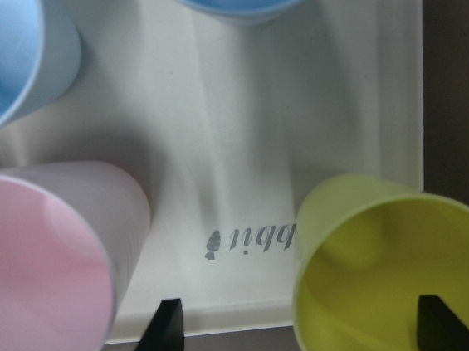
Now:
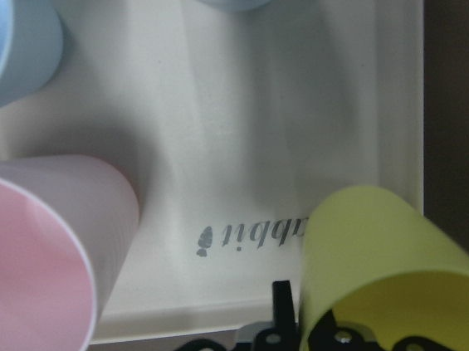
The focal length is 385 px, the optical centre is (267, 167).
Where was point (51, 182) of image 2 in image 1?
[72, 186]
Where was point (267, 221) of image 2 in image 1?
[273, 226]
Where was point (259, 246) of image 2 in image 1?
[265, 249]
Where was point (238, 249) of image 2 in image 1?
[245, 252]
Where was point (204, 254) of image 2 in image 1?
[212, 257]
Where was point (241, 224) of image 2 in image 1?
[248, 228]
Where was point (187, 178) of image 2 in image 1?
[196, 184]
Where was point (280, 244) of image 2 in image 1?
[285, 248]
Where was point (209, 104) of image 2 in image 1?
[218, 113]
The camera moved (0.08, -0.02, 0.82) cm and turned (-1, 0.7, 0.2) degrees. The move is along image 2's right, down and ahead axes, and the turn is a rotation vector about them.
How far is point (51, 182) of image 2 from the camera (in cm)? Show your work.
Match in image 1: (72, 186)
Lens distortion: small
Without the rotation = (72, 186) rotated by (1, -0.7, -0.2) degrees = (66, 180)
Disparity in x = 66 - 51 = 15 px
Pixels from centre = 66 - 267 = -201 px
Depth = (focal length × move right - pixels from centre × move ahead) / disparity = (385 × 0.08 - (-201) × 0.82) / 15 = (30.8 - (-164.82)) / 15 = 195.62 / 15 = 13.0 cm
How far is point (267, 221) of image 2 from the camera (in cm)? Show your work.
Match in image 1: (273, 226)
Lens distortion: small
Without the rotation = (273, 226) rotated by (1, -0.7, -0.2) degrees = (268, 219)
Disparity in y = 219 - 221 = -2 px, too small to triangulate
Depth ≈ 20.2 cm
